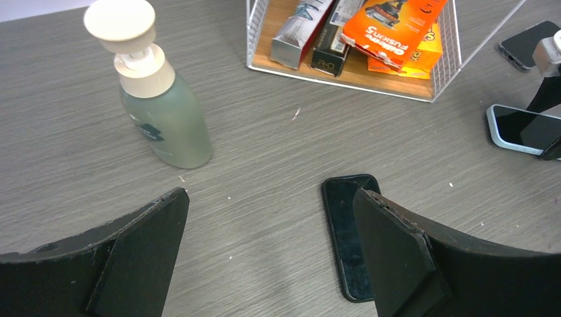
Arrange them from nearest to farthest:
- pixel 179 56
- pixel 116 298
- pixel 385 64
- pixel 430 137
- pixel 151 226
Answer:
1. pixel 116 298
2. pixel 151 226
3. pixel 385 64
4. pixel 430 137
5. pixel 179 56

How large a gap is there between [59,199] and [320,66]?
0.394 metres

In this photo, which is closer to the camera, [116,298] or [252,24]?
[116,298]

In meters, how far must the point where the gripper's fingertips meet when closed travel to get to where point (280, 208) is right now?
0.221

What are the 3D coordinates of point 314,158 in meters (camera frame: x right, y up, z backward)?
(0.047, 0.001, -0.399)

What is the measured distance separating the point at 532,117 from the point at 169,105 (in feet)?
1.729

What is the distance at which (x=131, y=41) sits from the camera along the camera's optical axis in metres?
0.205

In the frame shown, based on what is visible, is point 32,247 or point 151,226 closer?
point 151,226

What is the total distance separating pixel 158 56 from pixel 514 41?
619 mm

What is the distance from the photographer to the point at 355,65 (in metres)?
0.461

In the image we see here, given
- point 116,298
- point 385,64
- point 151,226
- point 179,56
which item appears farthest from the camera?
point 179,56

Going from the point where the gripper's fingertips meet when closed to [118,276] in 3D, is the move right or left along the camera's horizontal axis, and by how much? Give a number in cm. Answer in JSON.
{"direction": "left", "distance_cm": 4.3}

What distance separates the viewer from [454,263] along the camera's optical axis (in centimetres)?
6.8

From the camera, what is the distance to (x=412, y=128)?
1.423 feet

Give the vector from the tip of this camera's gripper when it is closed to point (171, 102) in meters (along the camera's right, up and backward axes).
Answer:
(-0.099, 0.071, -0.118)

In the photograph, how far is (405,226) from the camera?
9.3 centimetres

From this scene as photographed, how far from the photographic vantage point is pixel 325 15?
0.449 meters

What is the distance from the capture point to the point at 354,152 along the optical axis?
0.408 m

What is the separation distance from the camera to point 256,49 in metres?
0.459

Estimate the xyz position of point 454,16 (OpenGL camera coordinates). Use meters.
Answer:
(0.263, 0.216, -0.428)

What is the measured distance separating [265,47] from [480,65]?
38.3cm

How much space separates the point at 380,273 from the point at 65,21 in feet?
1.973

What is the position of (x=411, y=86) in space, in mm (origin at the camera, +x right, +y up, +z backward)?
(208, 115, -453)

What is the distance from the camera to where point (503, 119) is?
1.428 feet

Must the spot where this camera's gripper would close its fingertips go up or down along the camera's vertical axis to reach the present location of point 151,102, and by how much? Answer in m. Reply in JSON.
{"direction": "up", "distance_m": 0.070}

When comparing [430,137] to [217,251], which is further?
[430,137]

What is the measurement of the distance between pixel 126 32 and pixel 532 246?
1.685 ft
